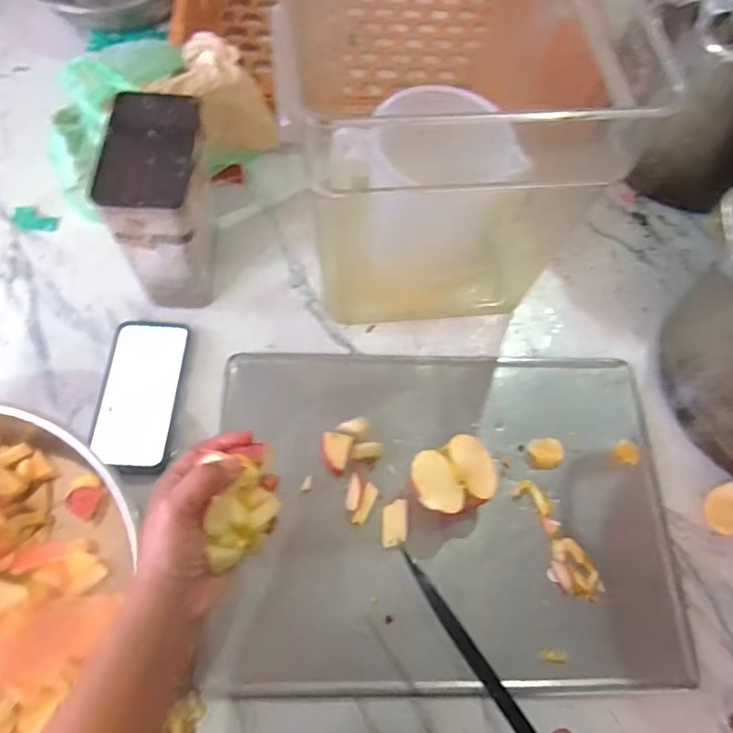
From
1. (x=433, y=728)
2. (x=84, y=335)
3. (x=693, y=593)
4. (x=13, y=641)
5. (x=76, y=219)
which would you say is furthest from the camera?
(x=76, y=219)

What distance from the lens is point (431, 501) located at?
0.542 meters

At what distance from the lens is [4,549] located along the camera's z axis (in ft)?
1.661

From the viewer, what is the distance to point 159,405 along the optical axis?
609mm

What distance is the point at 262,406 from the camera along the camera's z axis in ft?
2.014

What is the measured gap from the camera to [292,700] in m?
0.507

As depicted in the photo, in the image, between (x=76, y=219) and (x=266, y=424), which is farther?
(x=76, y=219)

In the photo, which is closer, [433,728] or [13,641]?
[13,641]

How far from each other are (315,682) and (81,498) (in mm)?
278

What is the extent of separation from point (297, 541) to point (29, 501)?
25.5cm

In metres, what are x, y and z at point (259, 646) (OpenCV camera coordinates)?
(-0.097, 0.254, 0.522)

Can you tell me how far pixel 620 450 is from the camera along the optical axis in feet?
2.006

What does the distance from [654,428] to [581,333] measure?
0.451 feet

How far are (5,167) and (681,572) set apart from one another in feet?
3.027

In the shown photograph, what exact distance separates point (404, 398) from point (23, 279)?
47.2 centimetres

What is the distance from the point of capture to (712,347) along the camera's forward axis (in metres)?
0.552

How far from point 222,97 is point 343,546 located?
1.614ft

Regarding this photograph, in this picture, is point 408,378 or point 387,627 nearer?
point 387,627

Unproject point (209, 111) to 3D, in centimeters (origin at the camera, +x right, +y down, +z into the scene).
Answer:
(-17.2, -28.0, 63.2)

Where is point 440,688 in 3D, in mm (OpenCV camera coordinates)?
(67, 290, 518)

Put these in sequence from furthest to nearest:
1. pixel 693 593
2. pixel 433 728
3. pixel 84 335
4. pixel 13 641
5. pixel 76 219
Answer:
1. pixel 76 219
2. pixel 84 335
3. pixel 693 593
4. pixel 433 728
5. pixel 13 641

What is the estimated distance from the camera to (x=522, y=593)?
555 millimetres

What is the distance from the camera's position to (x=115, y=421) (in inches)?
23.48
